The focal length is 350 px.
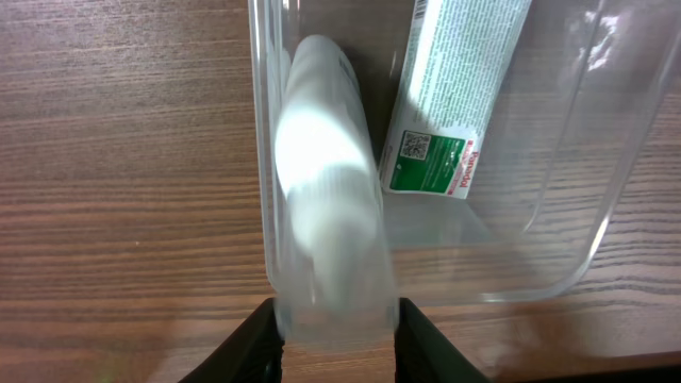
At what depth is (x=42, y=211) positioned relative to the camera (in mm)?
217

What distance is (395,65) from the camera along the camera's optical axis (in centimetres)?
19.5

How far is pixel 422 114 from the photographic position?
0.566ft

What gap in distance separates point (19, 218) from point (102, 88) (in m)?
0.11

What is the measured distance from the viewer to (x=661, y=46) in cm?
20.3

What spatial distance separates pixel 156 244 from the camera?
233mm

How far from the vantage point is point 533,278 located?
0.880 ft

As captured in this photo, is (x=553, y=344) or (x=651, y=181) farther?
(x=553, y=344)

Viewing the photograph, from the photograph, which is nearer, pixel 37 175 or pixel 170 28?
pixel 170 28

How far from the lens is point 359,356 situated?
0.955ft

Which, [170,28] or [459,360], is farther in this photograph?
[170,28]

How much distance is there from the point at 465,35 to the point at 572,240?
7.34 inches

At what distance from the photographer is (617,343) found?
12.06 inches

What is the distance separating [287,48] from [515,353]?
0.31 metres

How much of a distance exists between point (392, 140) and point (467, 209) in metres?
0.09

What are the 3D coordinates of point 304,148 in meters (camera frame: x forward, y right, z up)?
(0.114, -0.012, 0.015)

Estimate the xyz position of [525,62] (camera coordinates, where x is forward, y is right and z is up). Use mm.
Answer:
(201, 107, 76)
